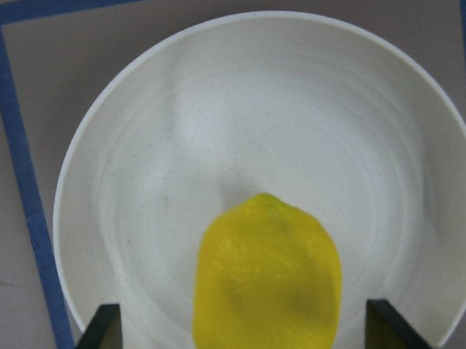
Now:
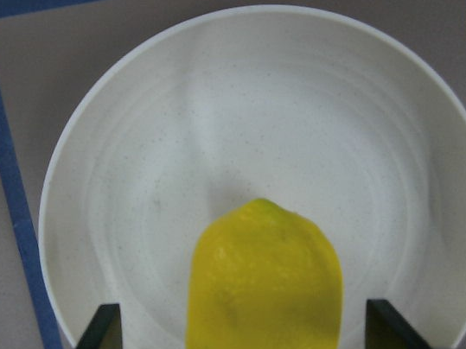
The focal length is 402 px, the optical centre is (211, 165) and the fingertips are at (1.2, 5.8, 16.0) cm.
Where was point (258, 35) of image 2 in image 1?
[261, 40]
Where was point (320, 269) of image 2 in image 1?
[320, 259]
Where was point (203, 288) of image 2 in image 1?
[210, 277]
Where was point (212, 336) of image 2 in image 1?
[218, 322]
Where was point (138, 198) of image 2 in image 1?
[146, 194]
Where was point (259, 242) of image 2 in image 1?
[263, 233]
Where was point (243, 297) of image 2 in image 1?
[248, 285]
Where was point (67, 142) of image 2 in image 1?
[80, 141]
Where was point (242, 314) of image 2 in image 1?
[247, 301]
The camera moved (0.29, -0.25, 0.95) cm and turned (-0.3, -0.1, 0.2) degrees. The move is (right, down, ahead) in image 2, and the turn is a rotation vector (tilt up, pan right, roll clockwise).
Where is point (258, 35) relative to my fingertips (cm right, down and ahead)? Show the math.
Match in image 1: (261, 40)
Lens distortion: small
With the camera's turn undone = (261, 40) rotated by (0.3, 0.1, -0.2) degrees = (261, 37)
Parallax in x = 261 - 258 = 3 px, too small to triangulate
Depth ≈ 17.3 cm
Right of the camera = (x - centre x) · depth / focal length = (258 - 211) · 17.3 / 402 = 2.0 cm
Down from the camera = (y - centre y) · depth / focal length = (35 - 165) · 17.3 / 402 = -5.6 cm
From the fingertips = (right, down, depth) - fingertips = (2.0, -5.6, 17.3) - (1.2, 5.8, 16.0) = (0.8, -11.4, 1.3) cm
Would the fingertips close on that exact spot? no
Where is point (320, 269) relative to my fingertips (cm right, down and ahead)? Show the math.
Match in image 1: (320, 259)
Lens distortion: small
With the camera's turn undone = (320, 259) rotated by (0.3, 0.1, -0.2) degrees = (321, 256)
Parallax in y = 256 - 269 = -13 px
Pixels from centre = 256 - 165 = 91 px
Depth = (focal length · move down - pixels from centre · move ahead) / parallax = (402 · (-0.25) - 91 · 0.95) / (-13) = (-100.5 - 86.45) / (-13) = -186.95 / (-13) = 14.4 cm
Right of the camera = (x - centre x) · depth / focal length = (320 - 211) · 14.4 / 402 = 3.9 cm
Down from the camera = (y - centre y) · depth / focal length = (269 - 165) · 14.4 / 402 = 3.7 cm
From the fingertips = (right, down, depth) - fingertips = (3.9, 3.7, 14.4) - (1.2, 5.8, 16.0) = (2.7, -2.1, -1.6) cm
Would the fingertips close on that exact spot? no
